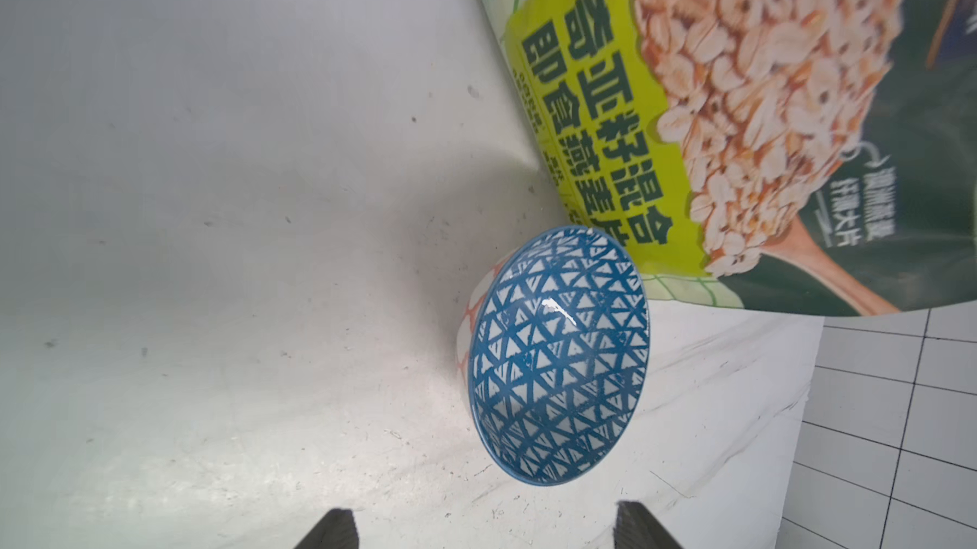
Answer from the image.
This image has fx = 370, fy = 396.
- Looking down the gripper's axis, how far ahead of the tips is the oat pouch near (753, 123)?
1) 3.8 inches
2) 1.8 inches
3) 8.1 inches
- 1) 3.8 inches
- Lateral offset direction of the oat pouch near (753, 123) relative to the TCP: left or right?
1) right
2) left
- 1) right
